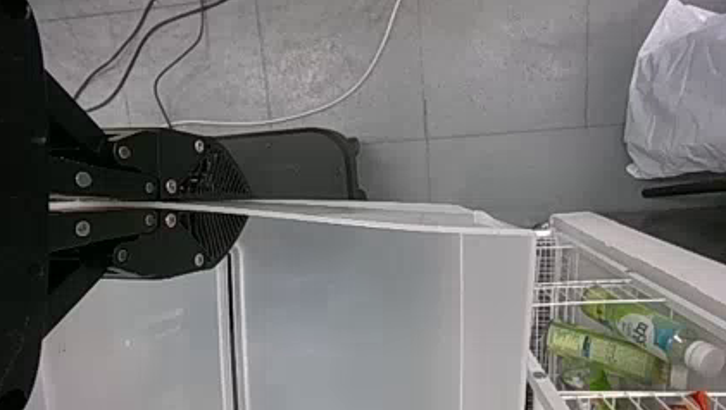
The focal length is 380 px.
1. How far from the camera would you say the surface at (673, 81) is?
0.796 m.
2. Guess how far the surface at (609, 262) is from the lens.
0.690 m.
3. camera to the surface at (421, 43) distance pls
0.951 m.
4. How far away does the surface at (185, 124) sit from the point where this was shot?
1.037 m.
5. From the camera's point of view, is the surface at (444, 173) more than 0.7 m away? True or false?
True.
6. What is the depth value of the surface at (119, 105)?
1.042 m.
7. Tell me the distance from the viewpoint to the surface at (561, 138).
0.967 m.
